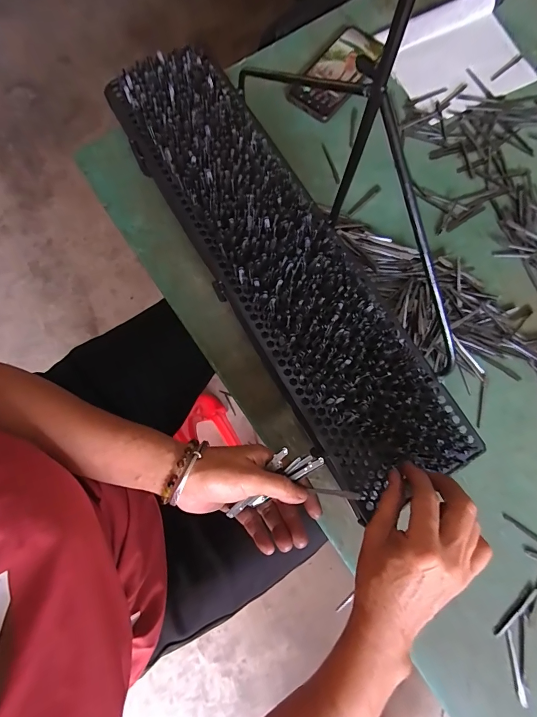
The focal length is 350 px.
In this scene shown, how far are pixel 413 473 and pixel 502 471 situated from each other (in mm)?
199

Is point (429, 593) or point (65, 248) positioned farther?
point (65, 248)

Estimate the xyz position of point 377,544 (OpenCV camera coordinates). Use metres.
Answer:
(0.088, 0.150, 0.280)

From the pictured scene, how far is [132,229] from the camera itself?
18.61 inches

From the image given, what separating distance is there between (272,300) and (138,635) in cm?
34.9

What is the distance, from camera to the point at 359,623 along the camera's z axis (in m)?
0.261

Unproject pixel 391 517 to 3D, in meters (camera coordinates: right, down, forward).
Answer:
(0.103, 0.134, 0.291)

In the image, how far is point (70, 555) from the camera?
227mm

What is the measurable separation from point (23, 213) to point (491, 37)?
1353 mm

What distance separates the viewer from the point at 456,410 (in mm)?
360

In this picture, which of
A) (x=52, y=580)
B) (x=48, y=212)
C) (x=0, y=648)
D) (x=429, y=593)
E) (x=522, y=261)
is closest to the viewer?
(x=0, y=648)

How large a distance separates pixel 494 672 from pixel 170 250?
60.8 cm

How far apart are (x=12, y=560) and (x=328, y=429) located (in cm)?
26.1

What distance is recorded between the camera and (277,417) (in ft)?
1.360

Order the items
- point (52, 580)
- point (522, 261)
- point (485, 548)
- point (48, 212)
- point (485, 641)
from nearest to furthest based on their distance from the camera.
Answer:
point (52, 580)
point (485, 548)
point (485, 641)
point (522, 261)
point (48, 212)

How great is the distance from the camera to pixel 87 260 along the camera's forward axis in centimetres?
118.1

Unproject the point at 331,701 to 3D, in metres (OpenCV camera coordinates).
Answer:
(0.045, 0.245, 0.248)

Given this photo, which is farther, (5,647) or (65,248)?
(65,248)

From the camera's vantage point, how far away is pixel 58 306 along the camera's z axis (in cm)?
110.8

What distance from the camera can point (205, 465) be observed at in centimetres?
28.5

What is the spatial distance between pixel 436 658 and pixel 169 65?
75.2cm

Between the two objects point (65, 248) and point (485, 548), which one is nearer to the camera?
point (485, 548)

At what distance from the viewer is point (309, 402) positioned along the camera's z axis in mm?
356
